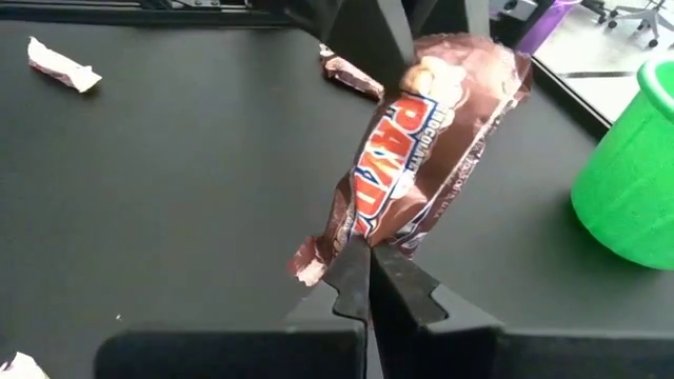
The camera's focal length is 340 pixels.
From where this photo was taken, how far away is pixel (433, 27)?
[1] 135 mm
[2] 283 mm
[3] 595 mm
[1]
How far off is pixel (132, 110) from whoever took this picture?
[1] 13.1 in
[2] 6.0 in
[1]
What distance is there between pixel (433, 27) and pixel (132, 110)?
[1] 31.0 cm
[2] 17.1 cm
[1]
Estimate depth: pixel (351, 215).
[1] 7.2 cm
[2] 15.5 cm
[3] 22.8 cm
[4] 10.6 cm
[4]
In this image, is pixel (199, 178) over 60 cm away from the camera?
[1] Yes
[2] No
[2]
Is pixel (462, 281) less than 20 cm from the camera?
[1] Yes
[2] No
[2]
